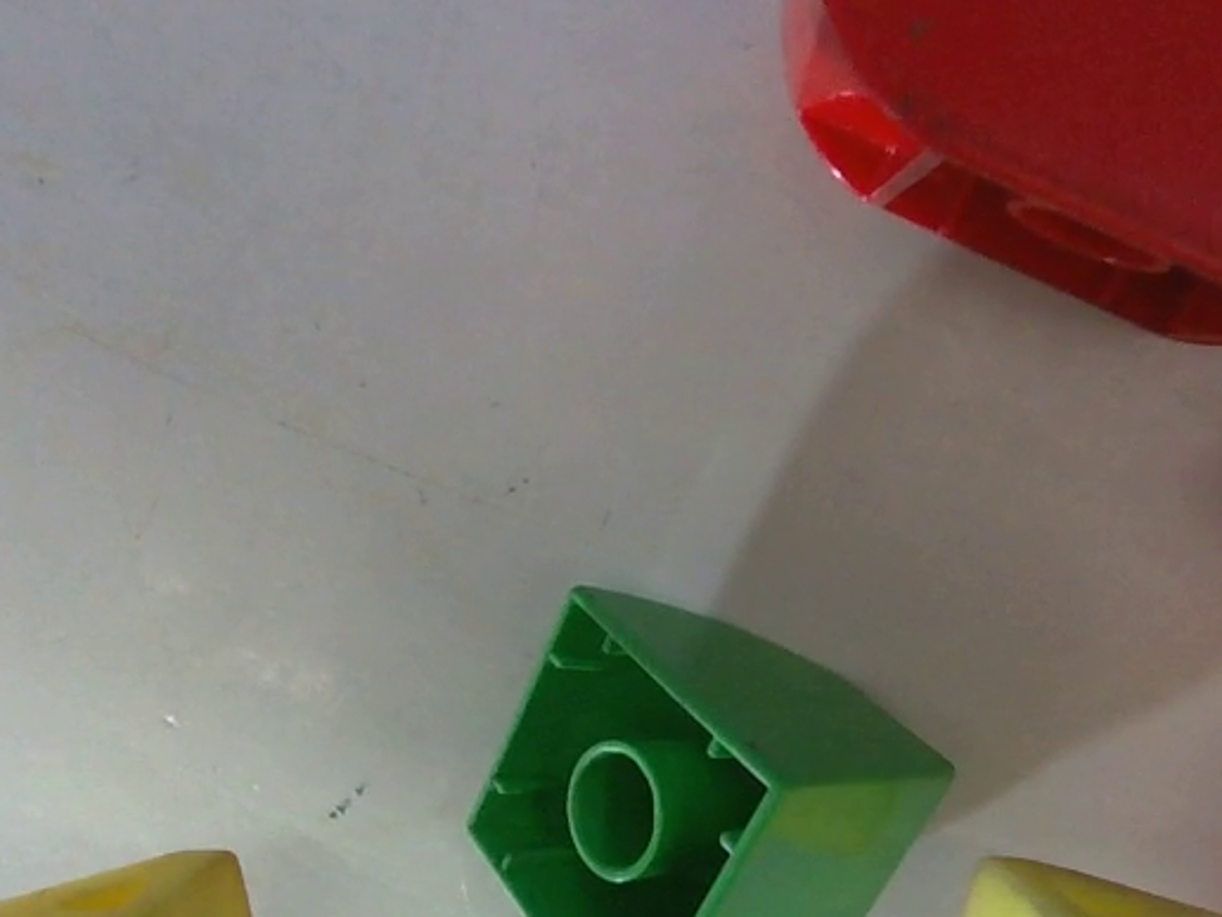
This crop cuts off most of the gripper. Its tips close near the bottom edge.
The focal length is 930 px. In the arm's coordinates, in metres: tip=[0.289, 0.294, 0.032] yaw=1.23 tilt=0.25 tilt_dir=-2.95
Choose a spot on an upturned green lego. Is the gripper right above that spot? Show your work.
Upturned green lego: at (706, 816)
Spot straight below the gripper: (608, 899)
Error right in the picture ≈ 0.010 m
Error up in the picture ≈ 0.013 m
Picture right, in the arm's axes = (cos(yaw), sin(yaw)) = (cos(1.23), sin(1.23)) = (0.334, 0.942)
Picture up, in the arm's axes = (-sin(yaw), cos(yaw)) = (-0.942, 0.334)
Move = error right * picture right + error up * picture up = 0.010 * (0.334, 0.942) + 0.013 * (-0.942, 0.334) = (-0.009, 0.014) m
New position = tip + move = (0.289, 0.294) + (-0.009, 0.014) = (0.280, 0.308) m
Length of the move = sqrt((-0.009)^2 + 0.014^2) = 0.017 m
Lined up (within 0.02 m)? 0.017 < 0.02, so yes
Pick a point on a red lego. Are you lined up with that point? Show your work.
Red lego: at (1073, 140)
Spot straight below the gripper: (608, 899)
Error right in the picture ≈ 0.031 m
Error up in the picture ≈ 0.068 m
Picture right, in the arm's axes = (cos(yaw), sin(yaw)) = (cos(1.23), sin(1.23)) = (0.334, 0.942)
Picture up, in the arm's axes = (-sin(yaw), cos(yaw)) = (-0.942, 0.334)
Move = error right * picture right + error up * picture up = 0.031 * (0.334, 0.942) + 0.068 * (-0.942, 0.334) = (-0.054, 0.052) m
New position = tip + move = (0.289, 0.294) + (-0.054, 0.052) = (0.235, 0.346) m
Length of the move = sqrt((-0.054)^2 + 0.052^2) = 0.075 m
Lined up (within 0.02 m)? 0.075 >= 0.02, so no
